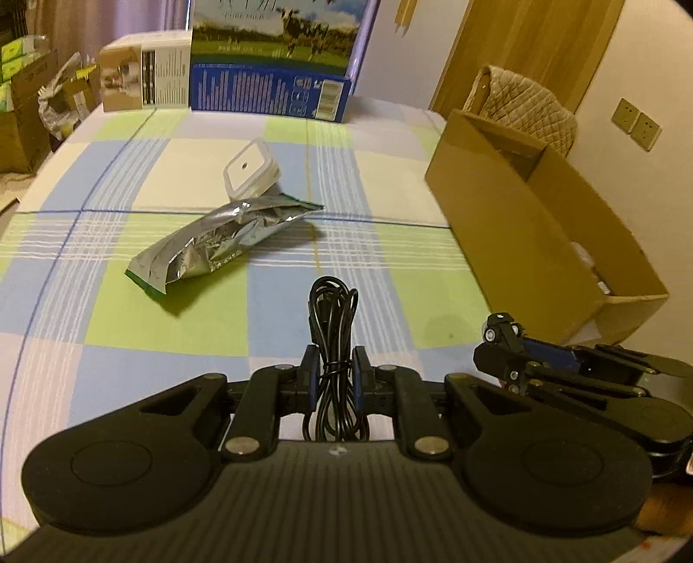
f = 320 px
The z-distance from the camera to the spot at 236,50 is 42.5 cm.
In this image, the depth of the spot at 548,411 is roughly 6.3 cm.
Measured from the camera, the spot at 402,406 is 7.8 cm away.
Of the spot at 391,208 and the spot at 296,118, nearest the camera position is the spot at 391,208.
